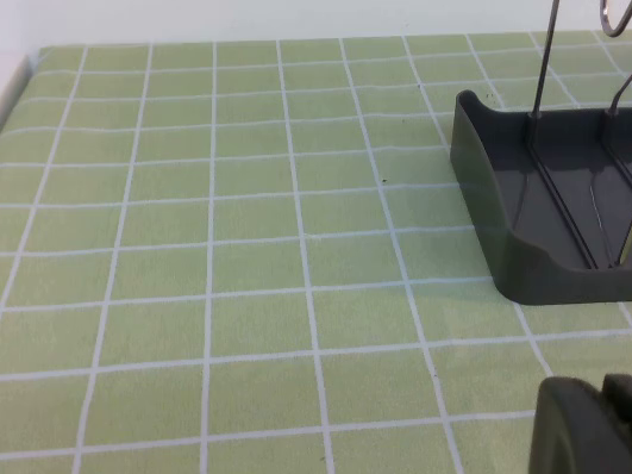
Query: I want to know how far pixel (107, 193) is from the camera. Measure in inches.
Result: In camera coordinates, pixel (107, 193) has a depth of 16.5 inches.
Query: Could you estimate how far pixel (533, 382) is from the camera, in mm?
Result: Pixel (533, 382) appears at a camera distance of 312 millimeters.
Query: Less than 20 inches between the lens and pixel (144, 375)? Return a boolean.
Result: True
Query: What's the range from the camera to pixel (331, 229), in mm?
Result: The estimated depth of pixel (331, 229) from the camera is 393 millimeters.
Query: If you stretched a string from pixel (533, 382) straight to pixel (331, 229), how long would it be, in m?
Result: As the crow flies, pixel (533, 382) to pixel (331, 229) is 0.136 meters.
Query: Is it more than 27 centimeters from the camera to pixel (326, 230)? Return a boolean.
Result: True
